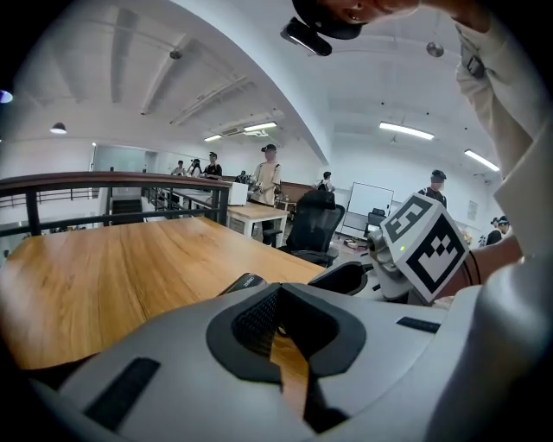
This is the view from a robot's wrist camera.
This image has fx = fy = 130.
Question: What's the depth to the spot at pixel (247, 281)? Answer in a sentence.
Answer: Looking through the camera, the spot at pixel (247, 281) is about 22 centimetres away.

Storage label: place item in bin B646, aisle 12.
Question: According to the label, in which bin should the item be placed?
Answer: The item should be placed in bin B646.

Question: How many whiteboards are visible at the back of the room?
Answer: There is one whiteboard visible.

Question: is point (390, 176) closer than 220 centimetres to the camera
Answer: No.

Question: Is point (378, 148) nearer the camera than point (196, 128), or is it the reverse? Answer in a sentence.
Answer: Of point (378, 148) and point (196, 128), the camera is closer to point (378, 148).

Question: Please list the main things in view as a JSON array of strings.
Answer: ["wooden table", "dark railing", "black office chair", "whiteboard", "people", "ceiling lights", "block with black-and-white markers", "gripper"]

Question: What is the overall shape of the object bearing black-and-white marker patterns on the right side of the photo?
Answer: Cube-like

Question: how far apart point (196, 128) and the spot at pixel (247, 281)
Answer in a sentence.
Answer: The distance from point (196, 128) to the spot at pixel (247, 281) is 662 centimetres.

